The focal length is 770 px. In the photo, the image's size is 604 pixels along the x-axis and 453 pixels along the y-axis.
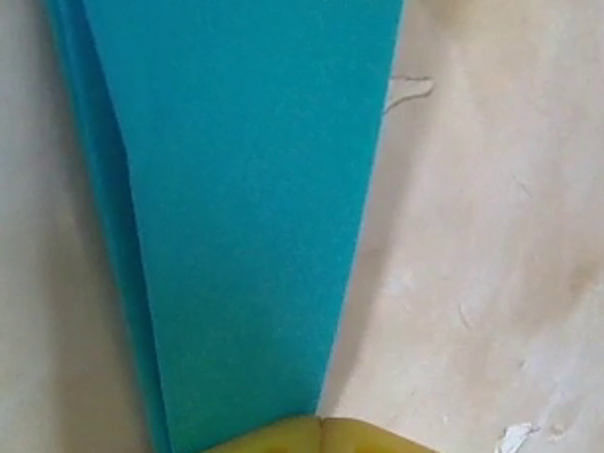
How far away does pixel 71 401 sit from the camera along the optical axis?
73 millimetres

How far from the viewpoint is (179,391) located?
0.079 meters

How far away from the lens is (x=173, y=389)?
0.256 feet

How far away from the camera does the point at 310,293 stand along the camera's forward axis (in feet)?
0.285

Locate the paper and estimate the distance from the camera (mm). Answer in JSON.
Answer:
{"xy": [228, 53], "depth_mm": 71}

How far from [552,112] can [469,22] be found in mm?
26

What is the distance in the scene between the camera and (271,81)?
0.076 meters

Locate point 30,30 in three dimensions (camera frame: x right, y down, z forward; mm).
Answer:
(-22, -16, 61)

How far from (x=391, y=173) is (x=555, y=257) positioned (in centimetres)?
4.5

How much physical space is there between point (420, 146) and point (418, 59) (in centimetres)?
1.1

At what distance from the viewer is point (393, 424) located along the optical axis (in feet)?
0.354

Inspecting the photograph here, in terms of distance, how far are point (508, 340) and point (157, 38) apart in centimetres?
7.9

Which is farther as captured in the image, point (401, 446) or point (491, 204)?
point (491, 204)

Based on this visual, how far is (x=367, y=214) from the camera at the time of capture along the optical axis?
0.305 feet

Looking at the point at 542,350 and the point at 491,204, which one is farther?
the point at 542,350

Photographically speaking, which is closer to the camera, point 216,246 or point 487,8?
point 216,246

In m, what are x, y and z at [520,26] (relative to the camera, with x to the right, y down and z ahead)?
(0.030, -0.027, 0.103)

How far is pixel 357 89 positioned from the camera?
0.084 metres
